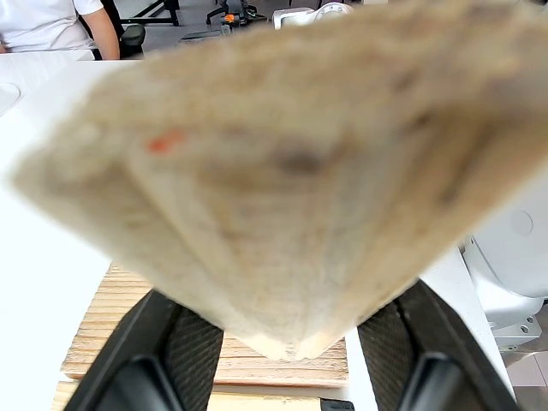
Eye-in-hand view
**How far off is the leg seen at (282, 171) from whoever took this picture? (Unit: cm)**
about 4.6 cm

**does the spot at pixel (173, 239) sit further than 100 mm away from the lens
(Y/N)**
N

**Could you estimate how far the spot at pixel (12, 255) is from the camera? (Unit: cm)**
about 30.5 cm

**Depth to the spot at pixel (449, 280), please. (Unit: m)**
about 0.273 m

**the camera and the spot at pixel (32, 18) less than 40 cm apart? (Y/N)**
N

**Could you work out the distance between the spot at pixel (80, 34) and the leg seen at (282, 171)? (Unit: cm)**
about 145.2 cm

